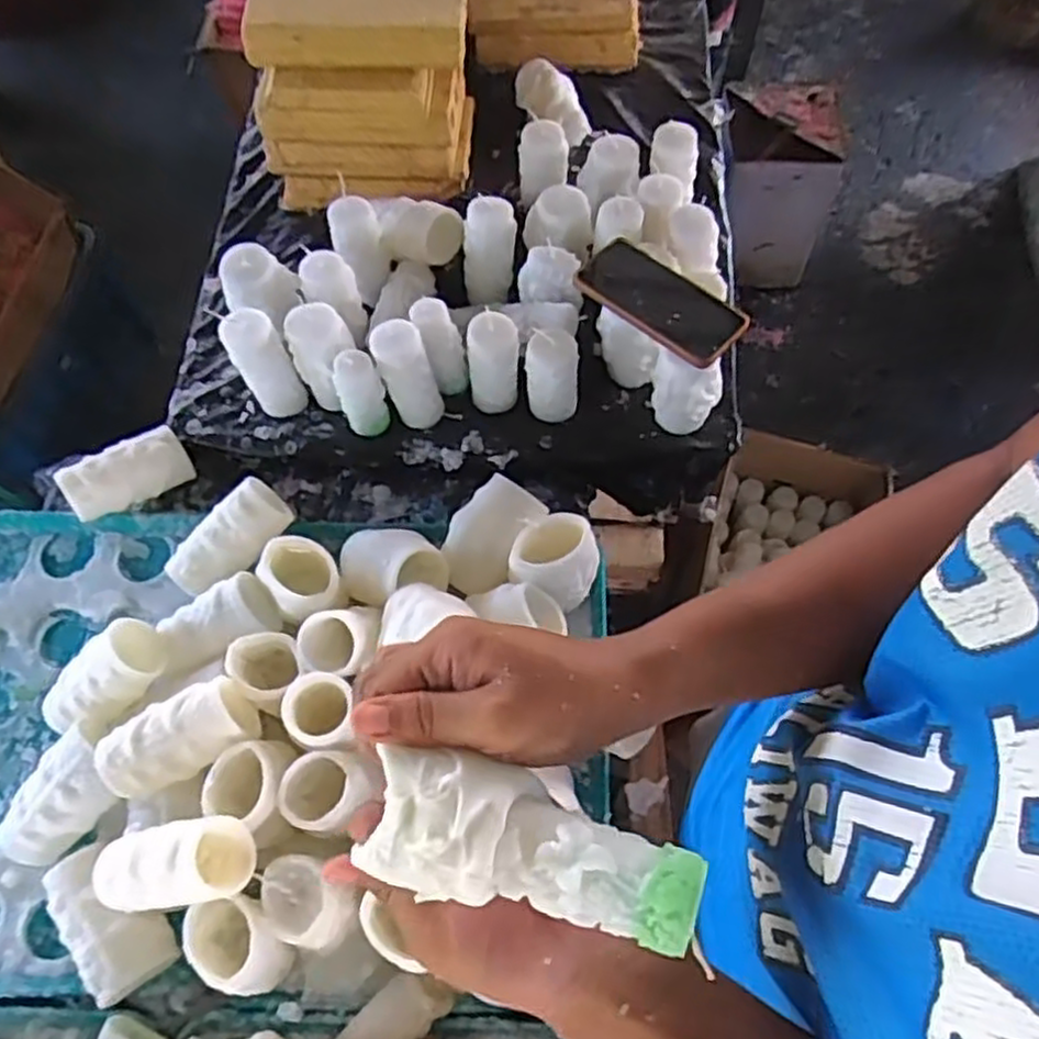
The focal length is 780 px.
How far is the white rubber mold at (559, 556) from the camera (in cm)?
72.2
